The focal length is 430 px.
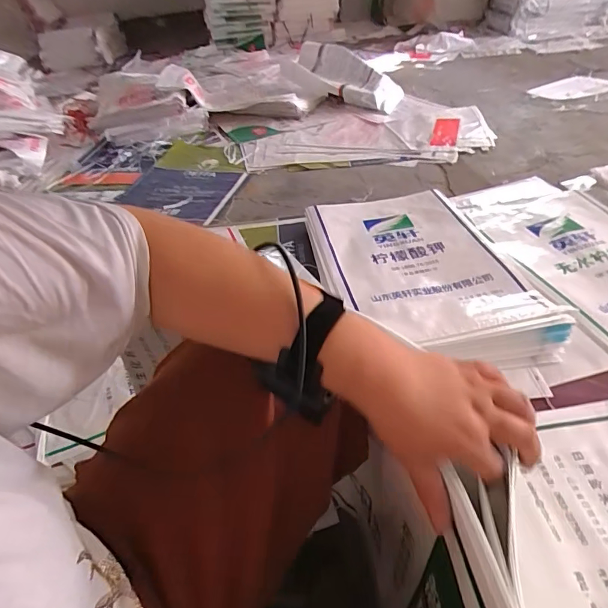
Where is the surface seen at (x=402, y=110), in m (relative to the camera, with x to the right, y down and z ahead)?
(0.605, -1.186, 2.650)

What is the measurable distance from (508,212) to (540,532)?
1.150 meters

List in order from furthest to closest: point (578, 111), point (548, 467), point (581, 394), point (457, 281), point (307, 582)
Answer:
point (578, 111)
point (457, 281)
point (581, 394)
point (548, 467)
point (307, 582)

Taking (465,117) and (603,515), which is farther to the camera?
(465,117)

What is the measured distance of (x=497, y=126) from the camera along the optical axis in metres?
2.317

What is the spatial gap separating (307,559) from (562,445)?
547mm

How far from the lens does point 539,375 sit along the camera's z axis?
1006 mm

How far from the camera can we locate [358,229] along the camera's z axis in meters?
1.535

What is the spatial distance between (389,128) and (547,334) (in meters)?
1.704

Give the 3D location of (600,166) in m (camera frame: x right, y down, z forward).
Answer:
(1.156, -0.534, 1.686)

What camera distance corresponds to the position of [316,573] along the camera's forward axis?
29.39 inches

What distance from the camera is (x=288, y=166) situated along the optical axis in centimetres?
215.8

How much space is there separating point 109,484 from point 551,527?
74.4 centimetres

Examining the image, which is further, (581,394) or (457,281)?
(457,281)

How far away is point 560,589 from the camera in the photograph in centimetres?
69.0

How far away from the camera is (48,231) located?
0.281m

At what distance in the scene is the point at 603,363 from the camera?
1011mm

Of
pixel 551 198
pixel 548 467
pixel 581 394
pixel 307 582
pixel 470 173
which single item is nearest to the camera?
pixel 307 582

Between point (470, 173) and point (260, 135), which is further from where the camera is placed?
point (260, 135)

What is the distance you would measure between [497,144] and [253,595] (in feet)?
7.321

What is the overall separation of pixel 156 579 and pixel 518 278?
3.814ft

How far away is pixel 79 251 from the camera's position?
29.1 centimetres

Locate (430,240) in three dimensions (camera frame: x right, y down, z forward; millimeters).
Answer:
(411, -208, 1407)
